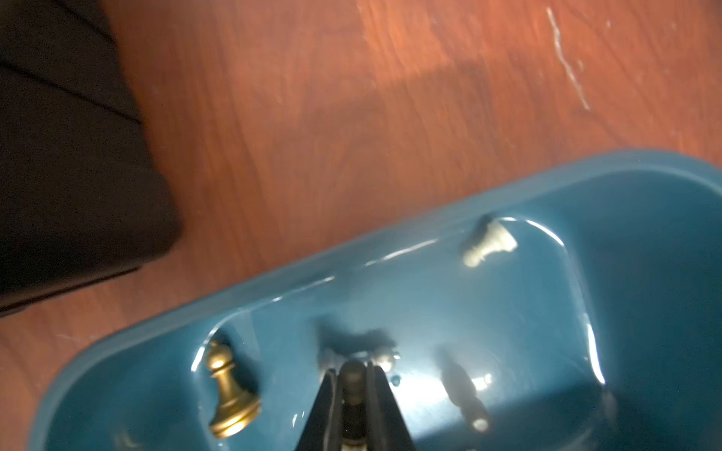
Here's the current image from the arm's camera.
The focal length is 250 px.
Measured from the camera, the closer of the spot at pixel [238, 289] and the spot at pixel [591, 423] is the spot at pixel [238, 289].
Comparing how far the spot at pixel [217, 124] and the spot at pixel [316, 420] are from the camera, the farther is the spot at pixel [217, 124].
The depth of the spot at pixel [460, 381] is 145mm.
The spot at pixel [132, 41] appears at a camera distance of 141mm.
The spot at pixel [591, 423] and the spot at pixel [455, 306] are 95mm apart.
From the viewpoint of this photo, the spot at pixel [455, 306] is 142mm away.
